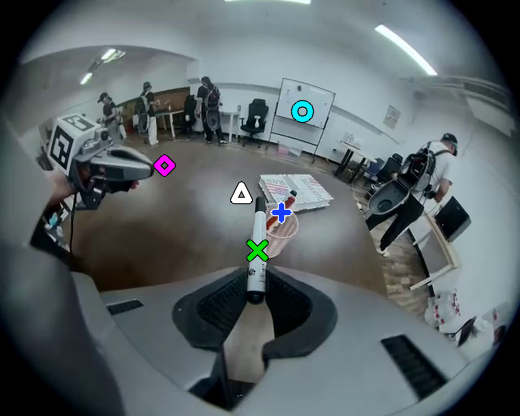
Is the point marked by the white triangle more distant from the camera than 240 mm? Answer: Yes.
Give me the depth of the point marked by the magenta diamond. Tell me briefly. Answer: I'd estimate 480 mm.
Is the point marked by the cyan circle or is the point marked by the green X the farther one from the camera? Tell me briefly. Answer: My answer is the point marked by the cyan circle.
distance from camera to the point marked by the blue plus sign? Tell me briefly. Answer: It's 244 mm away.
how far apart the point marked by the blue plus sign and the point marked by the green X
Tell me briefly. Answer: I get 138 mm.
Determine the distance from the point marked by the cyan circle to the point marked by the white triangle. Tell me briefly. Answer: approx 3049 mm
